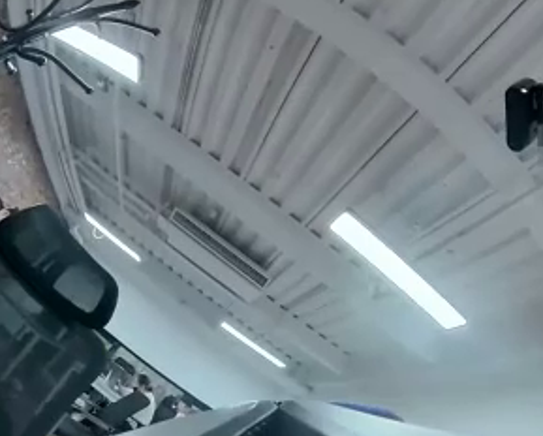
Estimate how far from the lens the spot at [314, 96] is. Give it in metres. 1.885 metres.
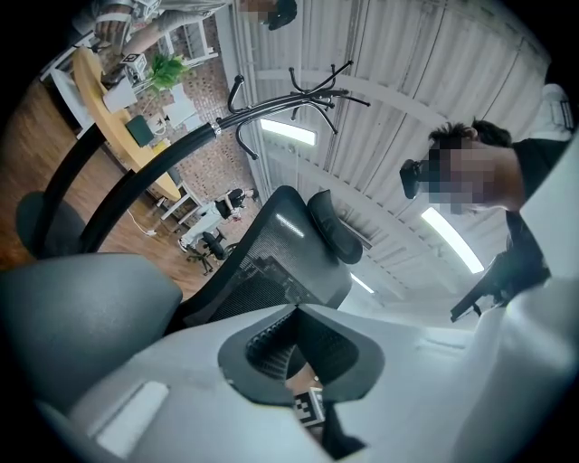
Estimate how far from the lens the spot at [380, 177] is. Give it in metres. 1.828 metres.
